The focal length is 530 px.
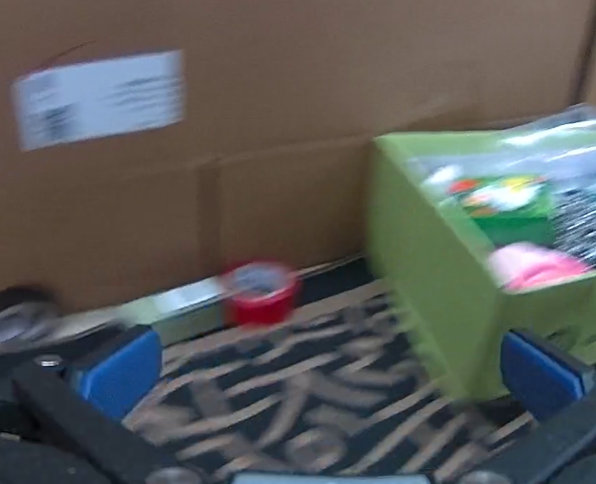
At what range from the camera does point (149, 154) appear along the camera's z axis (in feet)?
0.912

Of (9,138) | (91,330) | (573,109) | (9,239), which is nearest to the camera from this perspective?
(9,138)

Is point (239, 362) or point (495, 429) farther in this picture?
point (239, 362)

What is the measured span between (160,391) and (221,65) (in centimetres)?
17.3

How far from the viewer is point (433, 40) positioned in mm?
318

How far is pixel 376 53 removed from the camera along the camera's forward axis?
1.001 ft

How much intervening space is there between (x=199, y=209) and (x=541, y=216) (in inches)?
7.62

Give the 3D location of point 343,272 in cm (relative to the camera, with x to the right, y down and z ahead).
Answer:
(3.1, 2.1, 37.1)

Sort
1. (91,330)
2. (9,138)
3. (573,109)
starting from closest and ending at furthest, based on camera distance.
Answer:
(9,138) → (91,330) → (573,109)

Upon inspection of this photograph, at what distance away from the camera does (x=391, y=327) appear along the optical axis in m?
0.321

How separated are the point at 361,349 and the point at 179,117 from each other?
0.164 meters

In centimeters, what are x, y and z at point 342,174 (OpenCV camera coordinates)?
(2.9, -4.4, 34.5)

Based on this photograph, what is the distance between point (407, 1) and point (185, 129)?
15.2 centimetres

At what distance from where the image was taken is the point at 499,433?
25.2 cm

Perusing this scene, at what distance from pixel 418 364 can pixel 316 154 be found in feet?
0.460

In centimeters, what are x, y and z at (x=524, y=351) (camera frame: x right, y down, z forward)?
(5.4, 2.7, 11.9)

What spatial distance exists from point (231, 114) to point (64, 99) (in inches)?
3.62

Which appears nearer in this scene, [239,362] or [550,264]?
[550,264]

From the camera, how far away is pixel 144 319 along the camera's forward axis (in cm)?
28.5

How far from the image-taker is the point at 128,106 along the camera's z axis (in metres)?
0.259

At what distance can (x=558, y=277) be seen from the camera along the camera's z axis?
0.236 metres

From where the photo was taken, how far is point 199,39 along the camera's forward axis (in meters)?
0.255

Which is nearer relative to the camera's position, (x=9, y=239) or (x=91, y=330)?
(x=9, y=239)
